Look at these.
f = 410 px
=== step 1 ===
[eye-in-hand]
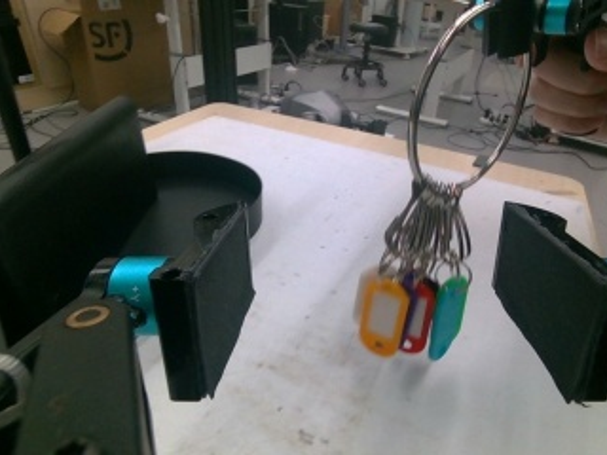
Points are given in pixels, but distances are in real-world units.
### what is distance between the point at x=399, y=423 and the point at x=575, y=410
0.3 ft

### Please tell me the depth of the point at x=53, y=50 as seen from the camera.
7.8 ft

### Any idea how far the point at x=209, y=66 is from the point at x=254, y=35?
4.7 ft

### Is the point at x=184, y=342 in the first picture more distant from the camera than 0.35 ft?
nope

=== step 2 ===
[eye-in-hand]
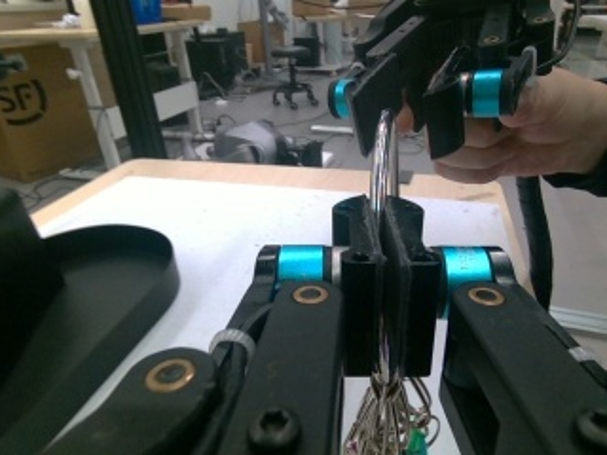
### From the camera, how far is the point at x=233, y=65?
12.7 ft

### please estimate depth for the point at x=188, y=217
1.6 ft

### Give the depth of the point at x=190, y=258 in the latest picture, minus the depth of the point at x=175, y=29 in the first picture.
-5.3 ft

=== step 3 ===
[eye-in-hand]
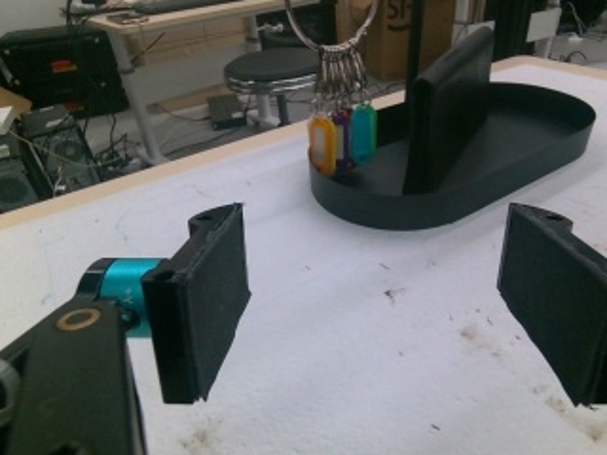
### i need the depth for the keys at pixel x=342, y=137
1.1 ft

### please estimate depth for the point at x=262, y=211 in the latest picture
1.1 ft

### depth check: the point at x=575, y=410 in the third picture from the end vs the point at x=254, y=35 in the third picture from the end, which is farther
the point at x=254, y=35 in the third picture from the end

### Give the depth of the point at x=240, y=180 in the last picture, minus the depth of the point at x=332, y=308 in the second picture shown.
1.0 ft

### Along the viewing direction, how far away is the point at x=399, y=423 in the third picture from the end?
0.7 ft

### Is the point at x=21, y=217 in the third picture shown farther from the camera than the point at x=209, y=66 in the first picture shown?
nope

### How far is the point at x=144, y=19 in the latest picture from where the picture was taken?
4.0 ft

